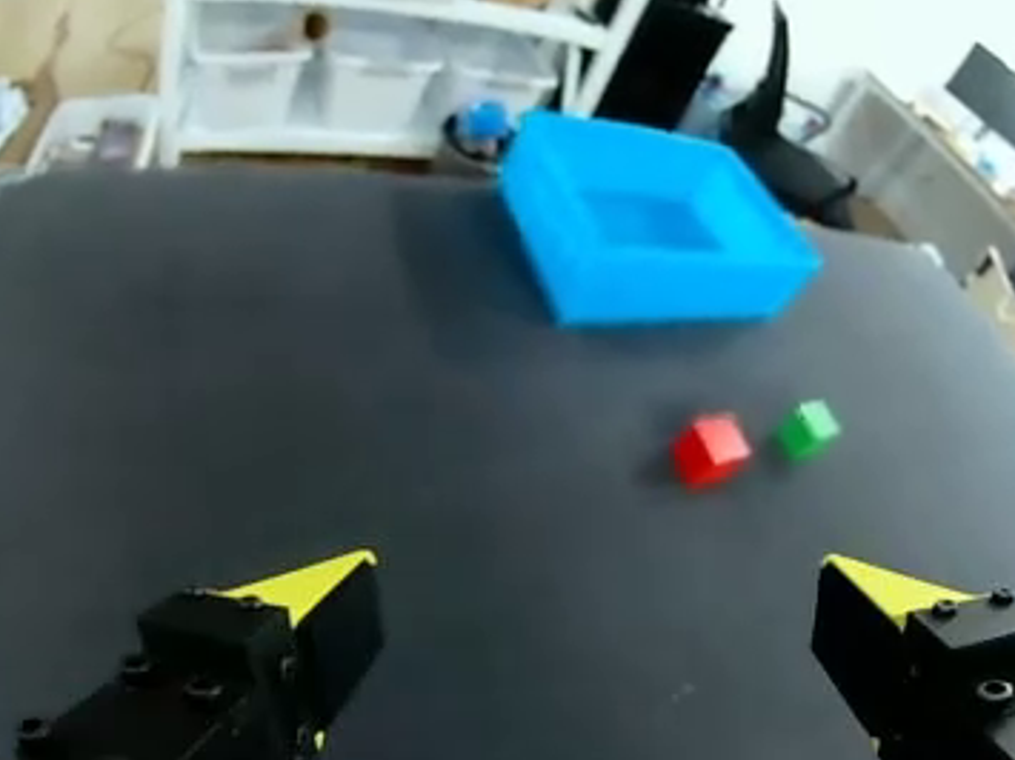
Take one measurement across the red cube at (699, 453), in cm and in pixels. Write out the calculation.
Actual size ≈ 4.6 cm
Edge pixels: (675, 466), (742, 433)
Apparent size = √((742 − 675)² + (466 − 433)²) = 75 px
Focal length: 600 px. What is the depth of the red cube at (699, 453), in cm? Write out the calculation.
Distance = focal length × actual size / apparent size = 600 × 4.6 / 75 = 36.8 cm
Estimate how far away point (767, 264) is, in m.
0.442
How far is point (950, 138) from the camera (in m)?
2.304
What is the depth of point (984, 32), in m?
2.583
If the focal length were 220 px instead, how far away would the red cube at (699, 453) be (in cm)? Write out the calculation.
Distance = focal length × actual size / apparent size = 220 × 4.6 / 75 = 13.5 cm
